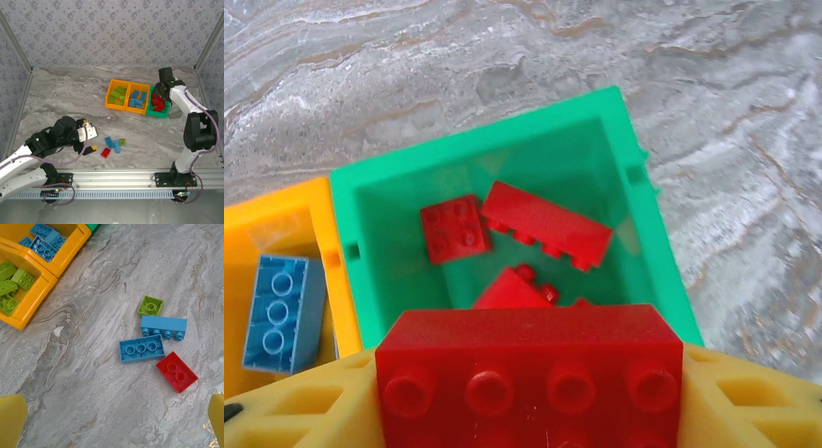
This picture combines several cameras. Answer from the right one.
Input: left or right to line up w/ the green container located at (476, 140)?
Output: Left
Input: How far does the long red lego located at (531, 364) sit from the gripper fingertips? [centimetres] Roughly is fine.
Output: 3 centimetres
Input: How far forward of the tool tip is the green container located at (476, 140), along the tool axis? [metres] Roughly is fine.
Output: 0.07 metres
